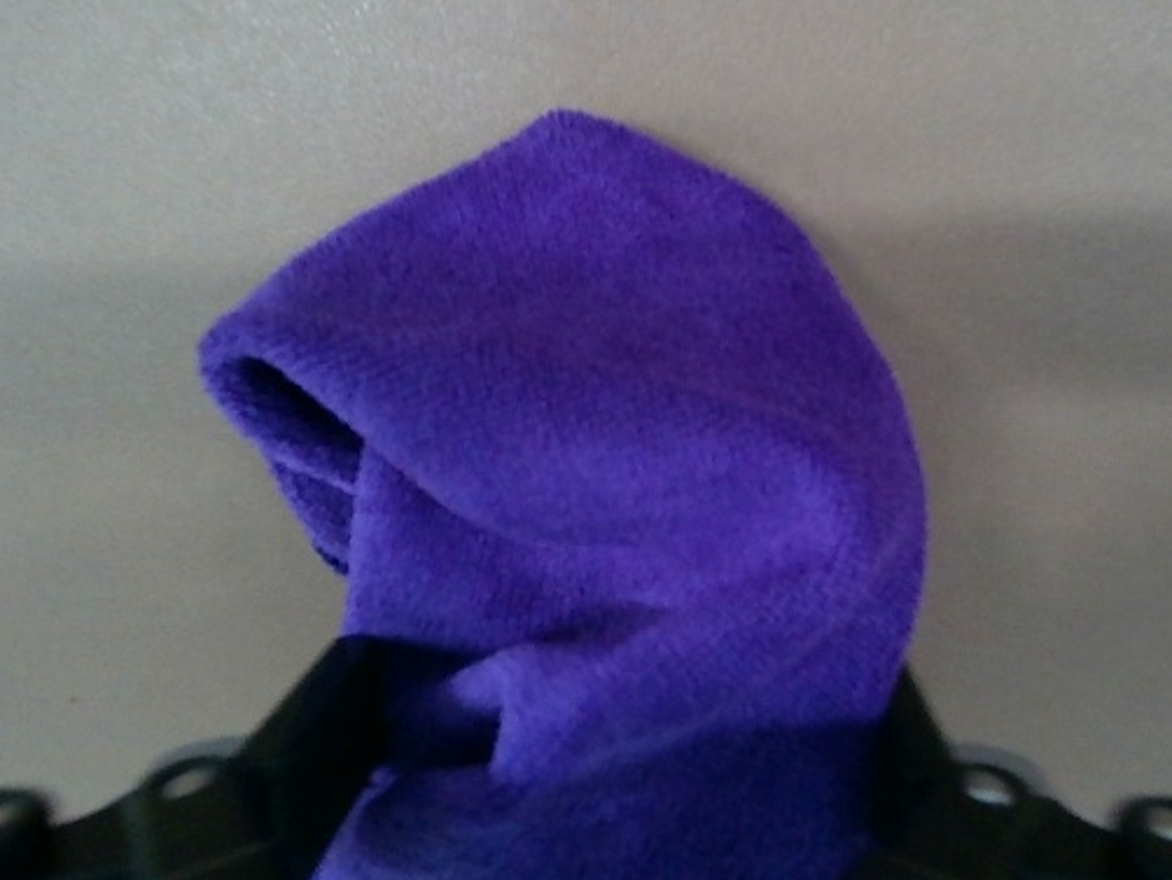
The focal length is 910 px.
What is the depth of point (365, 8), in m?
0.152
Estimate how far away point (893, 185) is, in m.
0.152
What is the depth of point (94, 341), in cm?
16.8
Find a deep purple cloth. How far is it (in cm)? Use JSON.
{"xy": [568, 400], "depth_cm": 11.5}
